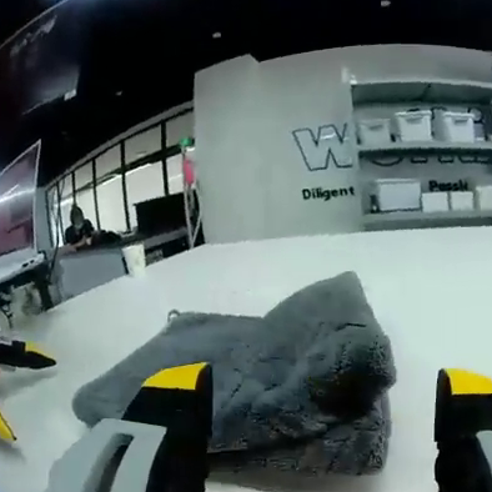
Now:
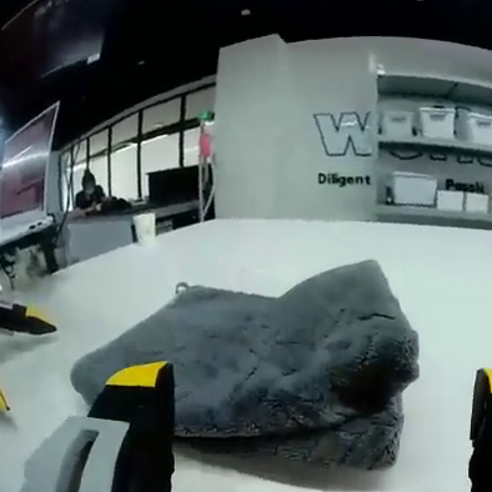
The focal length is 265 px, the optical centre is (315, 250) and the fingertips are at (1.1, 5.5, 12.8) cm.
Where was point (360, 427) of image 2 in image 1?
[343, 434]
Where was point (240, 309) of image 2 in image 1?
[229, 331]
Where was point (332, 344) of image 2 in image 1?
[311, 356]
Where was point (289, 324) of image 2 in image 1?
[272, 341]
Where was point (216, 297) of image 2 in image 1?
[206, 322]
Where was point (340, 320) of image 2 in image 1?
[319, 332]
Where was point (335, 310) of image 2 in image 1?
[314, 323]
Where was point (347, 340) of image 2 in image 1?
[324, 351]
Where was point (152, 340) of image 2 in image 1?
[147, 367]
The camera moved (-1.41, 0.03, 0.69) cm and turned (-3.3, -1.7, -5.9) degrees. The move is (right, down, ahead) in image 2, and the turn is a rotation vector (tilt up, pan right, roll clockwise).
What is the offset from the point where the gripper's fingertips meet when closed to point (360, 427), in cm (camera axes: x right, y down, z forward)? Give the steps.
In image 1: (343, 434)
Lens distortion: too large to triangulate
Depth ≈ 11.0 cm
Right of the camera ≈ 2.2 cm
Down from the camera ≈ 8.9 cm
Offset = (right, down, depth) - fingertips = (2.2, 8.9, 11.0) - (1.1, 5.5, 12.8) = (1.1, 3.4, -1.8) cm
Between the fingers? no
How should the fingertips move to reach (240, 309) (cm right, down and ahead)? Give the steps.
In image 1: (229, 331)
Lens distortion: small
Without the rotation = (229, 331) rotated by (3.3, 1.7, 5.9) degrees = (232, 305)
Shift in x = 232 - 240 = -8 px, too small to triangulate
Depth ≈ 25.8 cm
Right of the camera ≈ -7.7 cm
Down from the camera ≈ 5.9 cm
Offset = (right, down, depth) - fingertips = (-7.7, 5.9, 25.8) - (1.1, 5.5, 12.8) = (-8.8, 0.4, 13.0) cm
Between the fingers? no
